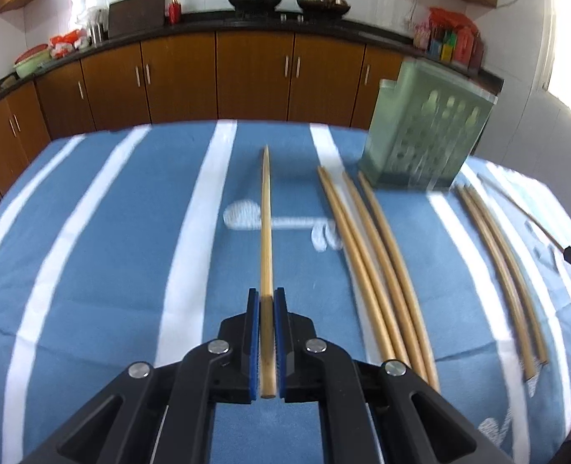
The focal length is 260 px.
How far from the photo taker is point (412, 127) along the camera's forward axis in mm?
205

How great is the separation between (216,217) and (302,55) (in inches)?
46.41

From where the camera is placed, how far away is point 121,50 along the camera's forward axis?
0.81 m

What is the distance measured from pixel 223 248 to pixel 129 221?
0.301 feet

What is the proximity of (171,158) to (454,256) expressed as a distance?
0.31m

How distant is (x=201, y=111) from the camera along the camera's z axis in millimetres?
1170

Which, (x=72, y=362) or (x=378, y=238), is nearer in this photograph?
(x=72, y=362)

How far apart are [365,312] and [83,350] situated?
191mm

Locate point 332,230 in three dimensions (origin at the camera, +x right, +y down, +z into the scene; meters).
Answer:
(0.039, -0.001, 0.211)

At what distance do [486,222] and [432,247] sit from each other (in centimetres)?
12.7

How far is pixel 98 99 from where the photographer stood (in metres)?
0.96

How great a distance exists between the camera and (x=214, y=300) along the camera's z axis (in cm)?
15.7

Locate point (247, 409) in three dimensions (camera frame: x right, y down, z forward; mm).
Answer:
(-19, 96, 113)

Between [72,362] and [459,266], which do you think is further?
[459,266]

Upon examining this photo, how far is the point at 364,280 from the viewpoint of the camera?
175mm

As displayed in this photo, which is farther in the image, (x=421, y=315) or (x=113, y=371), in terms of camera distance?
(x=421, y=315)

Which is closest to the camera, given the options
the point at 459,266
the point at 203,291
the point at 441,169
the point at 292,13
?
the point at 203,291

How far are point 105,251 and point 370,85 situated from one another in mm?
1417

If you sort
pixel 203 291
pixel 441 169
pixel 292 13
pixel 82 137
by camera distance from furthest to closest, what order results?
pixel 292 13 → pixel 82 137 → pixel 441 169 → pixel 203 291

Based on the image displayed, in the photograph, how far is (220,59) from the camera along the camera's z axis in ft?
3.23

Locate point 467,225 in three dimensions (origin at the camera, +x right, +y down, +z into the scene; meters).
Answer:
(0.211, -0.008, 0.242)

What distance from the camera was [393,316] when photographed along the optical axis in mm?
162

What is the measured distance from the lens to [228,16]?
3.754 feet
